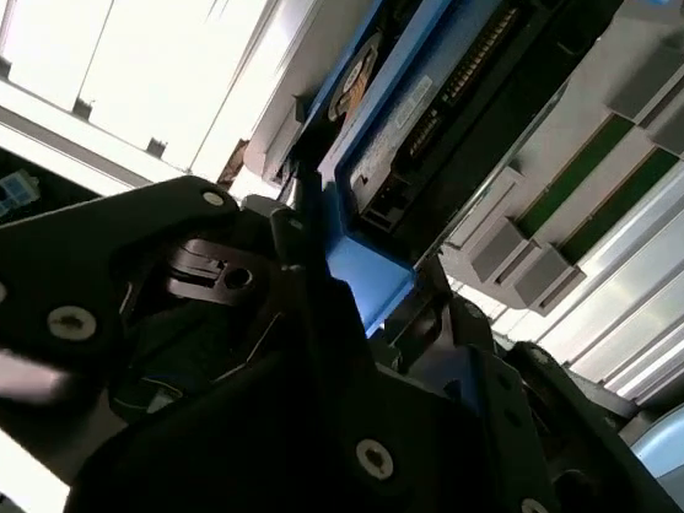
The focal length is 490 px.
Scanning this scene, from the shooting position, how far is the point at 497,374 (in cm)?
9.6

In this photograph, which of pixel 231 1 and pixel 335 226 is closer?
pixel 335 226

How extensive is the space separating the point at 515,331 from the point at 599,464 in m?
0.256

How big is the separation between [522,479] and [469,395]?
0.019 m

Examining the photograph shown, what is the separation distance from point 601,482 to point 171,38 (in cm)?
23.7

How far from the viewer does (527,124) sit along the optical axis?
101mm

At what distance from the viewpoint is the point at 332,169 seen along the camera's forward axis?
5.50 inches

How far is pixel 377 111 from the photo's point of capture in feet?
0.433

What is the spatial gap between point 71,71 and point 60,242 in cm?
20.0

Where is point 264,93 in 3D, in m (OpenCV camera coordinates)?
(-0.039, -0.082, 0.245)

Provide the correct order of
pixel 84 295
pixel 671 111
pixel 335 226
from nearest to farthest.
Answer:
pixel 84 295
pixel 335 226
pixel 671 111

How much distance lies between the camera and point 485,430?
8.2 cm

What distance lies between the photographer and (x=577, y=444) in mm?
101

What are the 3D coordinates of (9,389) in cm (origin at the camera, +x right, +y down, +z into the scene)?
(-4.2, 1.7, 5.9)

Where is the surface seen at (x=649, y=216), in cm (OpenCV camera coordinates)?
(18.6, -2.4, 30.0)

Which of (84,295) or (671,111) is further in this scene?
(671,111)

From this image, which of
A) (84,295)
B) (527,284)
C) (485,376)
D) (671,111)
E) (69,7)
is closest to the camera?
(84,295)

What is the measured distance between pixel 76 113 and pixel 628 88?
0.279 metres

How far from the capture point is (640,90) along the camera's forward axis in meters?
0.243

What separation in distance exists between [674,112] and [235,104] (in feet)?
0.740

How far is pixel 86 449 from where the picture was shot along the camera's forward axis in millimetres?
60

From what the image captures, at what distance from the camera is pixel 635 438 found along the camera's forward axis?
1.226ft

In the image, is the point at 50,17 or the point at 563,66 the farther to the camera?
the point at 50,17
